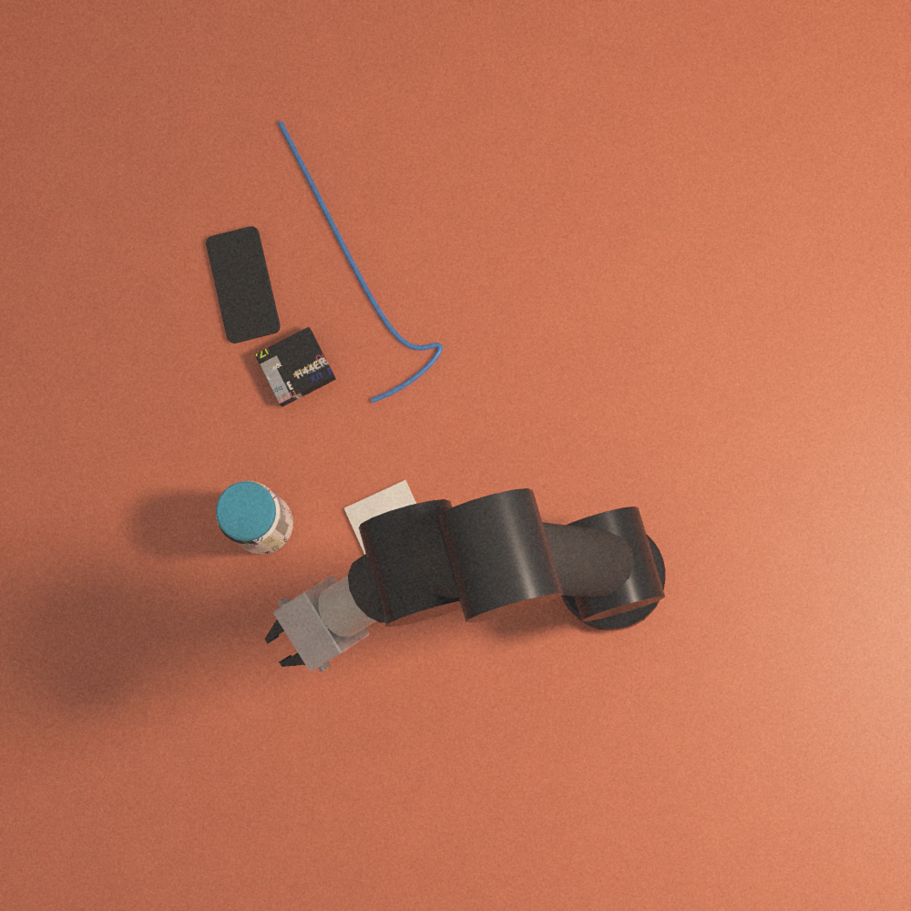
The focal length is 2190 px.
[INFO] the phone at (242, 284) depth value: 2.8m
[INFO] Euclidean the phone at (242, 284)–the jar at (254, 516): 0.3m
[INFO] lens-to-box at (295, 366) distance: 2.7m
